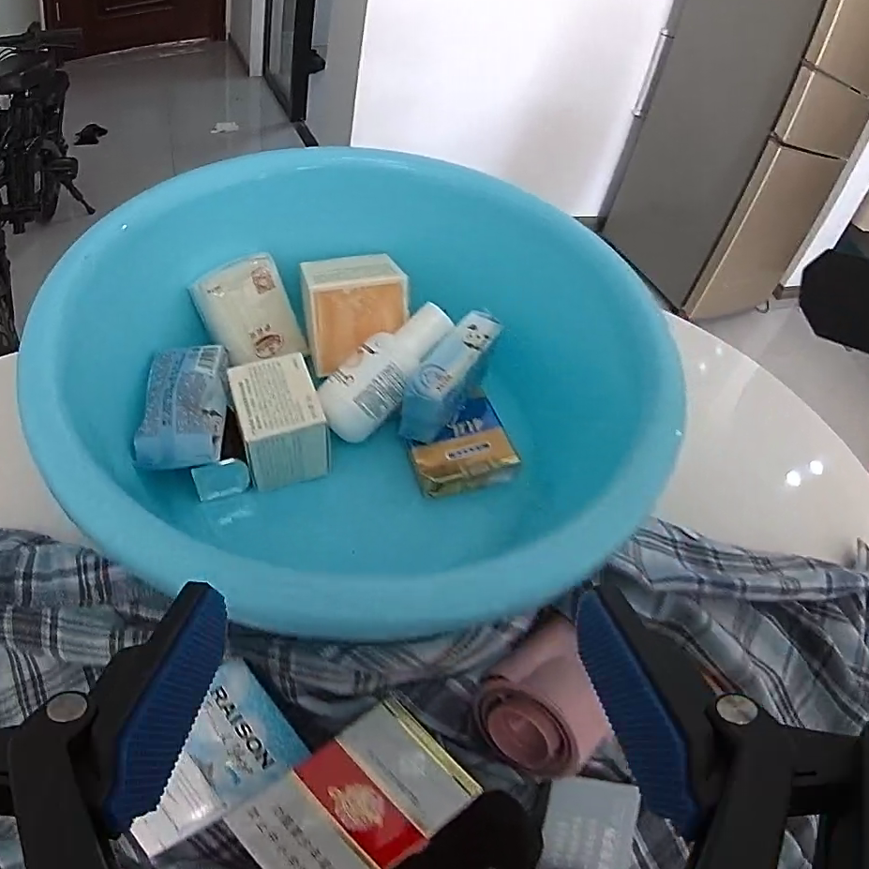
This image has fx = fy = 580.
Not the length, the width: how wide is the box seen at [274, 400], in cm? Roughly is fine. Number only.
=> 4
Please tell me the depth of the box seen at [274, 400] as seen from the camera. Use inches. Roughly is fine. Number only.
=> 11
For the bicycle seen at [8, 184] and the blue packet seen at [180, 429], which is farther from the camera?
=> bicycle
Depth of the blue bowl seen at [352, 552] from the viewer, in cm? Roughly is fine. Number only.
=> 30
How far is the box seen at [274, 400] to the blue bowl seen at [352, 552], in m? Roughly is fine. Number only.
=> 0.09
